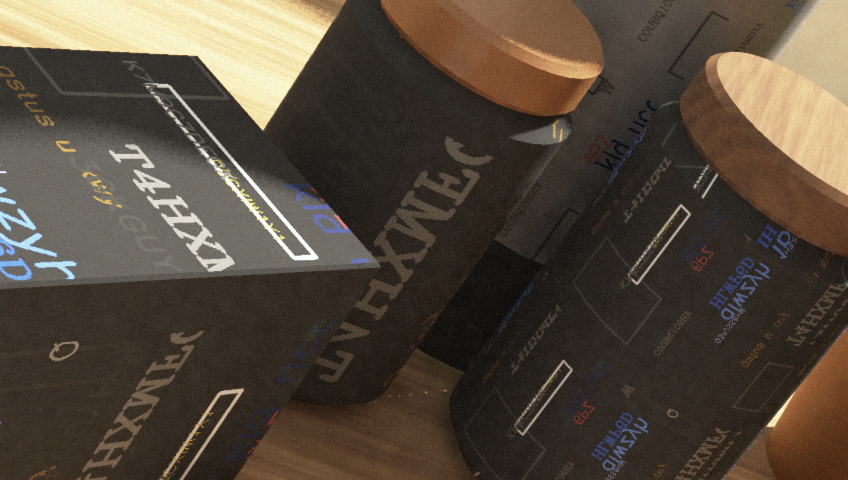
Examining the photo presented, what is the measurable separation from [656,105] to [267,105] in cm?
14.9

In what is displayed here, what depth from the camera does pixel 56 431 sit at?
479 millimetres

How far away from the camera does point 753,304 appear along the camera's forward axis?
56.1cm

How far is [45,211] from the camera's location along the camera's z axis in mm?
458

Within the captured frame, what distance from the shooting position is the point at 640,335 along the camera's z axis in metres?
0.571

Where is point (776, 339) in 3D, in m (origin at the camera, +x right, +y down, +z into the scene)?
(0.084, 0.024, 0.568)

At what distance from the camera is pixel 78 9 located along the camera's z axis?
27.34 inches

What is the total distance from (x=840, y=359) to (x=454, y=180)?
18.2cm

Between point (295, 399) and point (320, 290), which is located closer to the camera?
point (320, 290)

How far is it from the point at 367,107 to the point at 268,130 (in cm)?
3.8

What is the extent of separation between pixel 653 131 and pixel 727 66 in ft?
0.079

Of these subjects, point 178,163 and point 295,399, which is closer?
point 178,163

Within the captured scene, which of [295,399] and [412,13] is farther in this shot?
[295,399]

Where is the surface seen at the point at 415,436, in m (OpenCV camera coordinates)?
(-0.002, 0.050, 0.609)

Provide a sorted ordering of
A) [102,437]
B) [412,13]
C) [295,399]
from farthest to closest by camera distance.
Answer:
1. [295,399]
2. [412,13]
3. [102,437]

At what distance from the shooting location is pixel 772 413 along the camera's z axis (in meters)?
0.592

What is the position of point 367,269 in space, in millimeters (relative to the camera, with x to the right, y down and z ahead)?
(-12, 6, 514)

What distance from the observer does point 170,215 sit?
1.584ft

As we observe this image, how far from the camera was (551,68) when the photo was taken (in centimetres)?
54.4

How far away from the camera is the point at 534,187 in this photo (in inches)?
24.45

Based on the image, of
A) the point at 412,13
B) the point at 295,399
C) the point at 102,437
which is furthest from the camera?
the point at 295,399

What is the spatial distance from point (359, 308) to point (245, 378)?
0.062 m

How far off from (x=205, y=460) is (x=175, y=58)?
0.092 m
